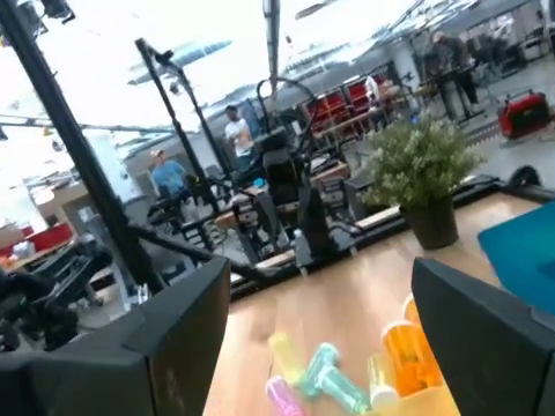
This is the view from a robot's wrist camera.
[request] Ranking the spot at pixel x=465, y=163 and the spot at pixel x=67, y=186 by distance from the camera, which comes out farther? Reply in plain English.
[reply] Of the pair the spot at pixel x=465, y=163 and the spot at pixel x=67, y=186, the one farther out is the spot at pixel x=67, y=186.
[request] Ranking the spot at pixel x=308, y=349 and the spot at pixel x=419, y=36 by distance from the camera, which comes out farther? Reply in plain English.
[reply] Of the pair the spot at pixel x=308, y=349 and the spot at pixel x=419, y=36, the one farther out is the spot at pixel x=419, y=36.
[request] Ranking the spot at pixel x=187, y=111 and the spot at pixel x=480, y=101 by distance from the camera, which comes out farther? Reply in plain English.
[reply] Of the pair the spot at pixel x=187, y=111 and the spot at pixel x=480, y=101, the one farther out is the spot at pixel x=480, y=101.
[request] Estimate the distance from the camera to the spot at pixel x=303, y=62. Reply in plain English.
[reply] The picture puts the spot at pixel x=303, y=62 at a depth of 488 cm.
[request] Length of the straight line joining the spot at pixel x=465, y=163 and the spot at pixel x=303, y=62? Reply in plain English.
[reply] Going straight from the spot at pixel x=465, y=163 to the spot at pixel x=303, y=62 covers 473 cm.
